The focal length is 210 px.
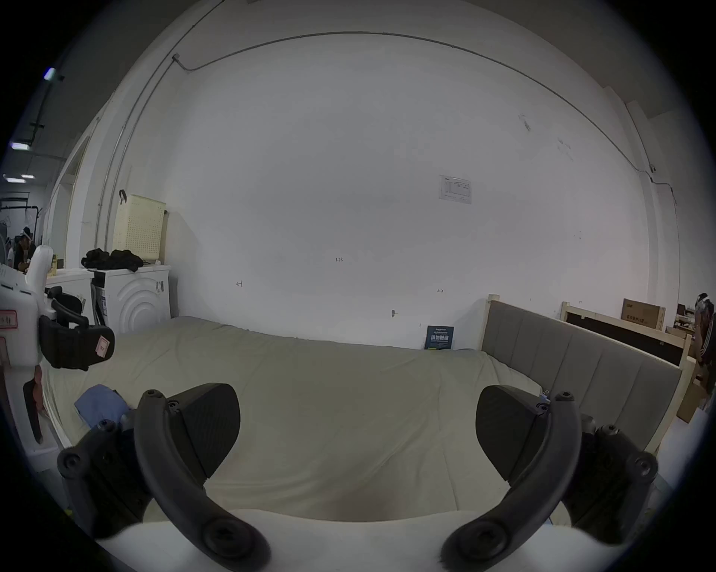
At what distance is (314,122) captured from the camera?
1113mm

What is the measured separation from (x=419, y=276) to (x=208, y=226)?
145.1 cm

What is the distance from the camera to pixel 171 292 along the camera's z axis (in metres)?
1.256

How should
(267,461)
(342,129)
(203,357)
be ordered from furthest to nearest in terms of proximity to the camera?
1. (342,129)
2. (203,357)
3. (267,461)

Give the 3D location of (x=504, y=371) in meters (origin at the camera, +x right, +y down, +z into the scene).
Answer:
(0.664, 0.386, 0.765)

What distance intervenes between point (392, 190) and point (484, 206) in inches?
24.06

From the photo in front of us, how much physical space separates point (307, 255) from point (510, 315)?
1155mm

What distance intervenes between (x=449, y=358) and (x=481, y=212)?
2.977ft

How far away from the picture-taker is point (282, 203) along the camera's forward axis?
1179 millimetres

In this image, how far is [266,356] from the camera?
85.6 cm

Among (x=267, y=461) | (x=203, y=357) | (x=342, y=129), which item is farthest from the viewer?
(x=342, y=129)

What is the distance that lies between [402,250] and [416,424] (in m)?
0.910

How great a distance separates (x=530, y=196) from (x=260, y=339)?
2.013 m

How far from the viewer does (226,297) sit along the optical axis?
1240 millimetres

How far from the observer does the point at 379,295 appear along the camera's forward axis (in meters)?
1.213

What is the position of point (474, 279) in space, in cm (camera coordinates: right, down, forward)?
(72.2, -4.2, 118.6)

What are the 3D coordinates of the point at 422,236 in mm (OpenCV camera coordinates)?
(372, -289, 1173)

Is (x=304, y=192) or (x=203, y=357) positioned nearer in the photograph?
(x=203, y=357)

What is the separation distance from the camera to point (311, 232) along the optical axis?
119.0 cm

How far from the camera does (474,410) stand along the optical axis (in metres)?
0.552

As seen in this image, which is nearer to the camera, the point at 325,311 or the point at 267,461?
the point at 267,461

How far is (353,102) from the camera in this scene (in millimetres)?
1086

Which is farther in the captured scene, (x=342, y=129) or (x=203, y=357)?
(x=342, y=129)
